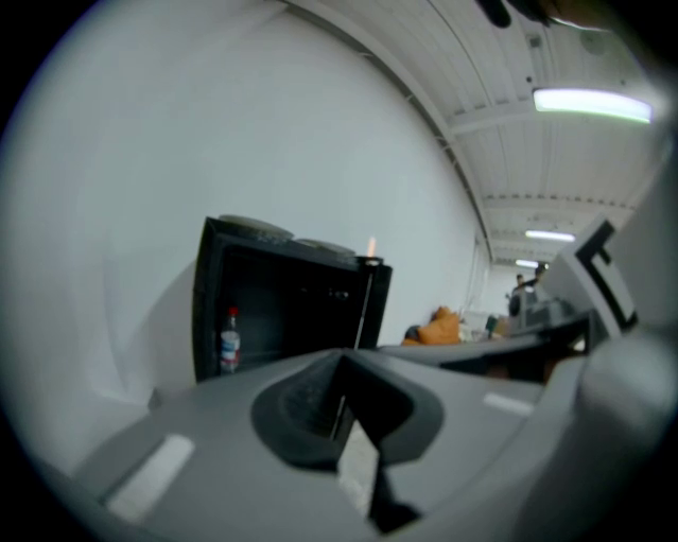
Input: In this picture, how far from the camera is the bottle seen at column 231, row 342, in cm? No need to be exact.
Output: 44
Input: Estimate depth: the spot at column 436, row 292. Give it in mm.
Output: 1546
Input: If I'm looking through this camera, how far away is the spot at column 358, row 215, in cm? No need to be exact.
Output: 81
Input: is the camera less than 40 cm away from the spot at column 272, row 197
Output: no
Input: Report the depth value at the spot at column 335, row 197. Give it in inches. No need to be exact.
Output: 28
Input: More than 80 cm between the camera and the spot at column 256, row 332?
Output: no
